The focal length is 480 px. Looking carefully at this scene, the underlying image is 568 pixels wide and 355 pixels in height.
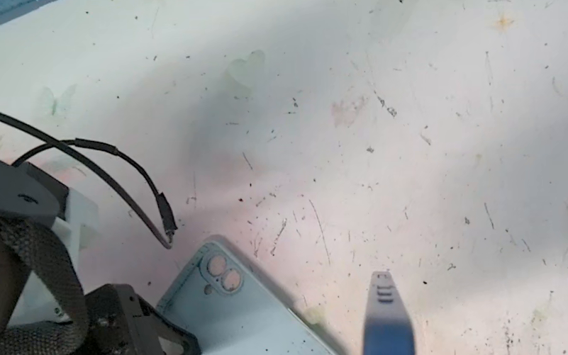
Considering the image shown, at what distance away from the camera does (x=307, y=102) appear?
0.409 metres

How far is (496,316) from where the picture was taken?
28.1 cm

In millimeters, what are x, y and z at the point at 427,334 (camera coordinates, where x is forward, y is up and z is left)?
(294, -96, -94)

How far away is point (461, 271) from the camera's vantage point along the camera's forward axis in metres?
0.302

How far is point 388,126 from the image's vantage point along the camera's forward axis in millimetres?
370

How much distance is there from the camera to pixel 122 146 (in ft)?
1.544

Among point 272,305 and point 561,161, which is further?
point 272,305

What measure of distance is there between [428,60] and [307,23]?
0.113 m

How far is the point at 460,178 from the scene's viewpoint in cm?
32.9

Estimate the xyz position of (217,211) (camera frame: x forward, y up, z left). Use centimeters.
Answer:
(40.2, -2.8, 4.9)

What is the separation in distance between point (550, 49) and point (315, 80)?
7.08 inches

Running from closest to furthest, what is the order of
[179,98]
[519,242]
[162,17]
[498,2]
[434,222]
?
[519,242], [434,222], [498,2], [179,98], [162,17]

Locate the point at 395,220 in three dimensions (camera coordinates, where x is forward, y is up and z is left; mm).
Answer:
(336, -29, -80)

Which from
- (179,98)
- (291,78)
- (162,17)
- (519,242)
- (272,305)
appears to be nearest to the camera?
(519,242)

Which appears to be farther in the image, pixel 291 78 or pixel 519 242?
pixel 291 78

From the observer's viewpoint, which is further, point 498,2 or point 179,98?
point 179,98

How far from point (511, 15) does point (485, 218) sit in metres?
0.153

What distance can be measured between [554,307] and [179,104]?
34.4 cm

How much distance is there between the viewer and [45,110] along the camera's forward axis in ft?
1.729

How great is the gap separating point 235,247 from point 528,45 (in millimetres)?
260

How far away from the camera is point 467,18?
1.247 ft

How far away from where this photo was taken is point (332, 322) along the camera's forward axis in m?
0.324

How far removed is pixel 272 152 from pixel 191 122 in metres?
0.084
